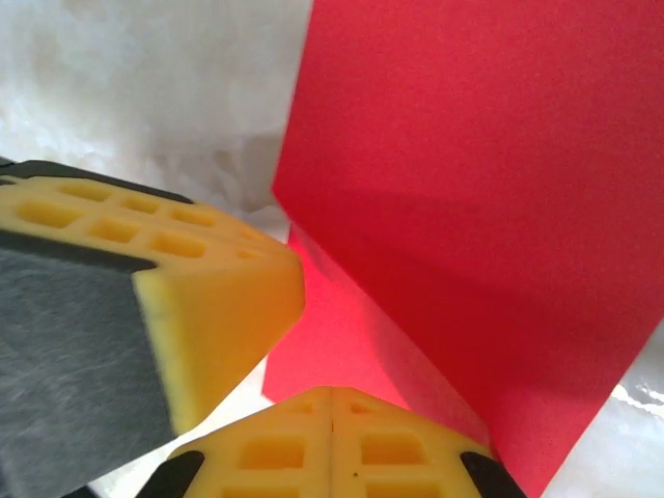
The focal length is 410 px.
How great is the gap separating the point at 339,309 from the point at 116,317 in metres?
0.073

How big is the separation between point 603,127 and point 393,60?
0.047m

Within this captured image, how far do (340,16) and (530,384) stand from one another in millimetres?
103

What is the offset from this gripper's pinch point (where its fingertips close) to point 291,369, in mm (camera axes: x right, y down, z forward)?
(-16, 7, 53)

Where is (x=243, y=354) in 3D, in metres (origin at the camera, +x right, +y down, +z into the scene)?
(-0.018, 0.020, 0.082)

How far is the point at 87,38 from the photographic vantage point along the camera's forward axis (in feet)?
0.530

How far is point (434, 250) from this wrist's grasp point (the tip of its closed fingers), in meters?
0.045

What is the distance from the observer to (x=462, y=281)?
10.2 centimetres

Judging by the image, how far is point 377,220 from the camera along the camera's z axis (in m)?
0.111

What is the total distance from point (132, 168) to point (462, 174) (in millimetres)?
136

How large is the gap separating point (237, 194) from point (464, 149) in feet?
0.253

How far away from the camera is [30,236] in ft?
0.212

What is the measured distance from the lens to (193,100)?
0.138 meters

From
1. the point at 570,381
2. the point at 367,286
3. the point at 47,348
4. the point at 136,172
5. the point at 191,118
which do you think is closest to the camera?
the point at 47,348

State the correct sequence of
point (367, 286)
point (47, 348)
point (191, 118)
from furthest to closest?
point (191, 118)
point (367, 286)
point (47, 348)

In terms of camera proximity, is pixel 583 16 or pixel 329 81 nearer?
pixel 583 16

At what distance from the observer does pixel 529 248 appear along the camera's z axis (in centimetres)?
9.1

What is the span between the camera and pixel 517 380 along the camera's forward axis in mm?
101

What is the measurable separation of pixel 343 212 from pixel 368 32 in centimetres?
4.6

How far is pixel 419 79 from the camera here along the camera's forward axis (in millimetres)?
95

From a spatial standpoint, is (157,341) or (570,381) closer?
(157,341)

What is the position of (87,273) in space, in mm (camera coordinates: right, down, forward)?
(-37, 3, 61)

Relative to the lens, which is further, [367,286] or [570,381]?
[367,286]

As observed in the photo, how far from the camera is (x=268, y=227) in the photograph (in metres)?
0.134

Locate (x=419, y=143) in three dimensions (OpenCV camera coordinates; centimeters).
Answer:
(2.1, -2.7, 9.9)

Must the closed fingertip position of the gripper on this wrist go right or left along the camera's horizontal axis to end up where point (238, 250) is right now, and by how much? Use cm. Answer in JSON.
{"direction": "left", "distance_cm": 2.0}

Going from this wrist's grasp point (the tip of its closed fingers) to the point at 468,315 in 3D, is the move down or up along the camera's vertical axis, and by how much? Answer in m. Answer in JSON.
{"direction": "up", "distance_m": 0.019}
